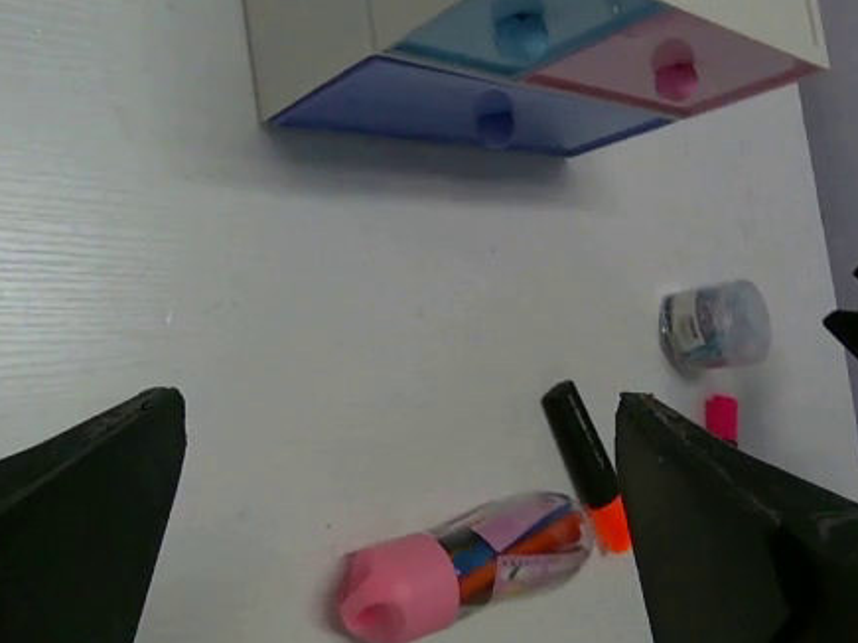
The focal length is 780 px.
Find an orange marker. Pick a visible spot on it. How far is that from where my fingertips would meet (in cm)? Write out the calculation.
Where the fingertips would meet: at (395, 408), depth ≈ 14.9 cm
Orange marker: at (592, 476), depth ≈ 44.6 cm
Ahead = object depth - fingertip depth = 44.6 - 14.9 = 29.7 cm
Right of the fingertips ≈ 10.3 cm
Down from the fingertips ≈ 7.3 cm
Straight-line distance = √(ahead² + right² + down²) = √(29.7² + 10.3² + 7.3²) = 32.3 cm
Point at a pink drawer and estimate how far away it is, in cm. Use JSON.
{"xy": [681, 66], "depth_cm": 35.0}
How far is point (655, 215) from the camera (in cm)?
56.3
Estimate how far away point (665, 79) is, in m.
0.357
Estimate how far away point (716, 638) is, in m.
0.096
